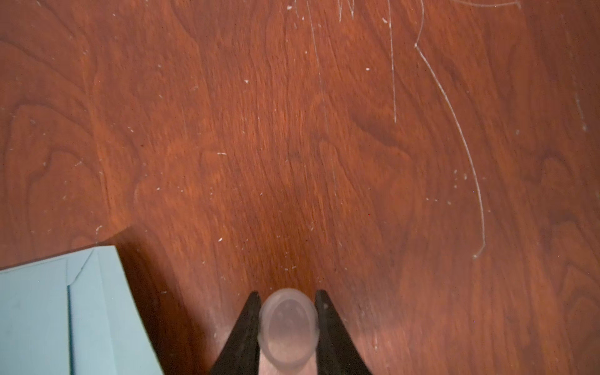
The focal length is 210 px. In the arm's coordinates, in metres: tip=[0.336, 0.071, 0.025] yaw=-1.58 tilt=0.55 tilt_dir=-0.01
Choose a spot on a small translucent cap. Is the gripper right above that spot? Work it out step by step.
Small translucent cap: at (288, 333)
Spot straight below the gripper: (285, 303)
Gap right in the image ≈ 0.001 m
Gap up in the image ≈ -0.004 m
Image right, in the arm's axes = (cos(yaw), sin(yaw)) = (cos(-1.58), sin(-1.58)) = (-0.009, -1.000)
Image up, in the arm's axes = (-sin(yaw), cos(yaw)) = (1.000, -0.009)
Move = gap right × image right + gap up × image up = 0.001 × (-0.009, -1.000) + (-0.004) × (1.000, -0.009) = (-0.004, -0.001) m
Target = tip + move = (0.336, 0.071) + (-0.004, -0.001) = (0.332, 0.070) m
Length of the move = √((-0.004)² + (-0.001)²) = 0.004 m
Lined up (within 0.02 m)? 0.004 < 0.02, so yes
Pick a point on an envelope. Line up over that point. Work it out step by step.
Envelope: at (72, 328)
Spot straight below the gripper: (285, 303)
Gap right in the image ≈ -0.109 m
Gap up in the image ≈ -0.018 m
Image right, in the arm's axes = (cos(yaw), sin(yaw)) = (cos(-1.58), sin(-1.58)) = (-0.009, -1.000)
Image up, in the arm's axes = (-sin(yaw), cos(yaw)) = (1.000, -0.009)
Move = gap right × image right + gap up × image up = -0.109 × (-0.009, -1.000) + (-0.018) × (1.000, -0.009) = (-0.017, 0.109) m
Target = tip + move = (0.336, 0.071) + (-0.017, 0.109) = (0.319, 0.180) m
Length of the move = √((-0.017)² + 0.109²) = 0.110 m
Lined up before the move (within 0.02 m)? 0.110 ≥ 0.02, so no
